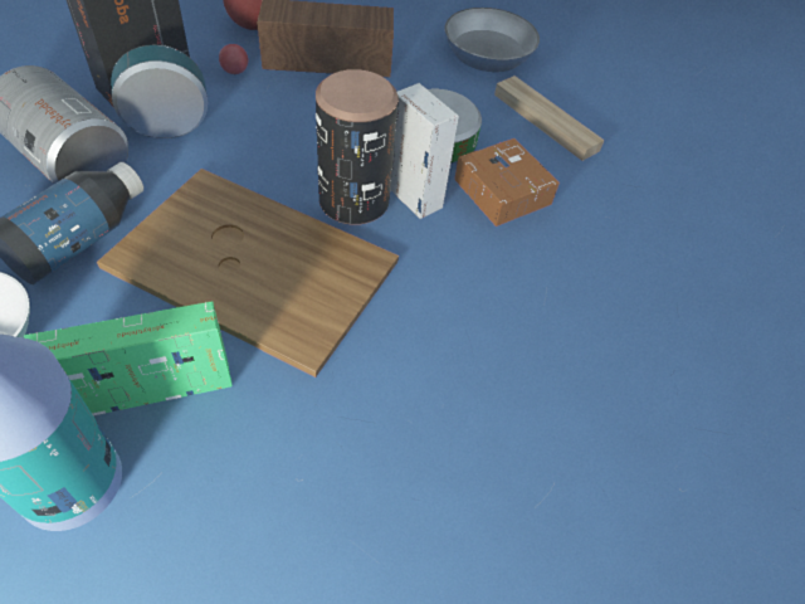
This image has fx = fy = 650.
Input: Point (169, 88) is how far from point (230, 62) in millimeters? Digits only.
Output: 118
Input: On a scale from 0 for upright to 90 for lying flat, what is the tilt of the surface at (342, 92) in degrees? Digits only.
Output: 90
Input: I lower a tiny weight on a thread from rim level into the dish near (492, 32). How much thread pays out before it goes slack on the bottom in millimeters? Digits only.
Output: 22
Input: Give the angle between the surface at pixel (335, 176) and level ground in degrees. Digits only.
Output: 90
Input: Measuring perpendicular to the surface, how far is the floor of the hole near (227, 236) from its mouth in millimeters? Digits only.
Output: 4
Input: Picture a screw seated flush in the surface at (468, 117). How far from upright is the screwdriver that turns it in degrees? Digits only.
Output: 0
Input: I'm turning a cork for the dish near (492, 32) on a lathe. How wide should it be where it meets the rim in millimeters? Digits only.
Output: 107
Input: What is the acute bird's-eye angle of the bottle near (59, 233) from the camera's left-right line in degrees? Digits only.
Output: 55
